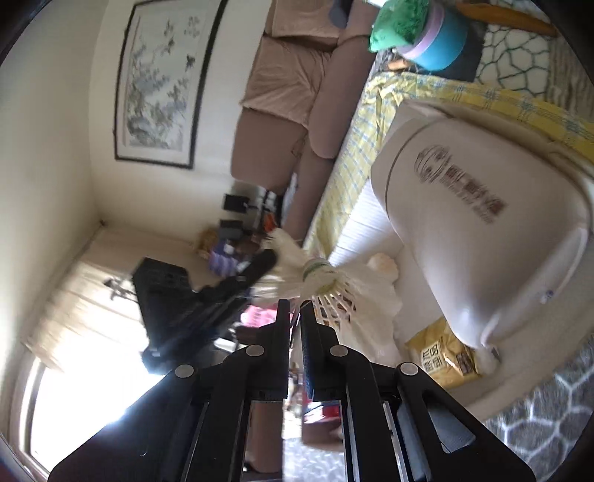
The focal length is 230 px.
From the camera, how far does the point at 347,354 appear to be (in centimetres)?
7.3

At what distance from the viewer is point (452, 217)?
7.8cm

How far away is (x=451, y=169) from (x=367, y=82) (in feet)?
1.655

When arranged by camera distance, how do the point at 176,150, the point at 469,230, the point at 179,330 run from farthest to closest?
the point at 176,150
the point at 179,330
the point at 469,230

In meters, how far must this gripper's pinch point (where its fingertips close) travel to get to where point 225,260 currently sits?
2.103

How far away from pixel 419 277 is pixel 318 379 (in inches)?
7.38

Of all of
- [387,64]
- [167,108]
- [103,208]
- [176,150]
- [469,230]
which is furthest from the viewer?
[103,208]

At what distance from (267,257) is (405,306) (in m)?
0.154

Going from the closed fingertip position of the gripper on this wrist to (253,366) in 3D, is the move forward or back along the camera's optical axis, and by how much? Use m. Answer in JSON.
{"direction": "back", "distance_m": 0.062}

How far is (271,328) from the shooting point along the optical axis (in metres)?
0.096

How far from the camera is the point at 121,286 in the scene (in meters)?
1.294

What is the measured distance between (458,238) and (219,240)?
2197 mm

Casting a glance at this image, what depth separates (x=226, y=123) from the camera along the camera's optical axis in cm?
164.2

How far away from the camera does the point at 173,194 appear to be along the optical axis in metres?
2.053

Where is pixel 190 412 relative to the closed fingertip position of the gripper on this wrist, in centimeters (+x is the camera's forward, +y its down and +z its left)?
(-8.4, 0.9, 2.9)

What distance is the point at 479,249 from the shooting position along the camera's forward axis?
6.4 cm

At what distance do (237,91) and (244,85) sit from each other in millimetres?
71

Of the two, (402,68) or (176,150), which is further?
(176,150)

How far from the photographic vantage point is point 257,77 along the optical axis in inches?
47.59

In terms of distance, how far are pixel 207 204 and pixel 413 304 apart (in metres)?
2.203

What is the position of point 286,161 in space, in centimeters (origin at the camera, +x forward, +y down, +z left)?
(159.4, -62.2, 3.5)

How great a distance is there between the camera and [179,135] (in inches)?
66.46

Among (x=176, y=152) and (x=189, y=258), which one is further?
(x=189, y=258)

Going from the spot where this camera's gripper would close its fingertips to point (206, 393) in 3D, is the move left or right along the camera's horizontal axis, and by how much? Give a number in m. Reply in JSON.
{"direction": "left", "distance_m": 0.026}

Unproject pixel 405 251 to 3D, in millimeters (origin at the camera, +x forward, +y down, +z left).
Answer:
(239, 6, -131)

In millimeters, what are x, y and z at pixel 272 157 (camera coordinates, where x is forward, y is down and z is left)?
(1615, -659, 144)

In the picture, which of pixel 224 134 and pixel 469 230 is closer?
pixel 469 230
